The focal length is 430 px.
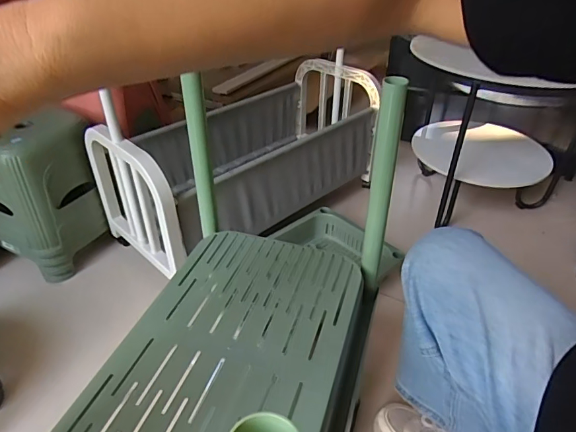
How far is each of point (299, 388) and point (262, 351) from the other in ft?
0.199

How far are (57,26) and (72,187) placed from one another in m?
1.010

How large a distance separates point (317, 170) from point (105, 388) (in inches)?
35.89

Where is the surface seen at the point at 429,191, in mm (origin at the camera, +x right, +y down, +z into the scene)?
(516, -91, 1578)

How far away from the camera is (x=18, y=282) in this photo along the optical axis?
42.52 inches

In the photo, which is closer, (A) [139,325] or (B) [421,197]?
(A) [139,325]

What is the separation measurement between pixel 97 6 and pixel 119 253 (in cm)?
111.5

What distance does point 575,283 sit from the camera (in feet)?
3.791

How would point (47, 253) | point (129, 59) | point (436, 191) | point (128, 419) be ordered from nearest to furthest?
point (129, 59)
point (128, 419)
point (47, 253)
point (436, 191)

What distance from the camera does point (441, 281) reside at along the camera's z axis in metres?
0.501

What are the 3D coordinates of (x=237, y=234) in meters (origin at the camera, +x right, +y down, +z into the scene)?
(-0.077, 0.029, 0.654)

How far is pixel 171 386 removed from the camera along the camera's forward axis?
1.466ft

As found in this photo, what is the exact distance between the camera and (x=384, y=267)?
3.545 feet

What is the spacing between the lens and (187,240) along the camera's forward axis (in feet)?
3.125

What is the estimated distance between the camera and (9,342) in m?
0.958

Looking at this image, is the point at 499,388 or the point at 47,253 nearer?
the point at 499,388

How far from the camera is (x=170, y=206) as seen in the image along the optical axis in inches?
35.13

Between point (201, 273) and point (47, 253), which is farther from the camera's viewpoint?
point (47, 253)

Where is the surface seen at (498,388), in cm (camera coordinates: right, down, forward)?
(22.7, 18.6, 46.6)

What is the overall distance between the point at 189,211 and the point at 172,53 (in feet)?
2.381

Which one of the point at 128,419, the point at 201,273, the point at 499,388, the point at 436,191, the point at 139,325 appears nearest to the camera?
the point at 128,419

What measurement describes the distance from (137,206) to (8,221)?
33.9 centimetres

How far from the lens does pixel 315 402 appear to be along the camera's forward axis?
0.435m
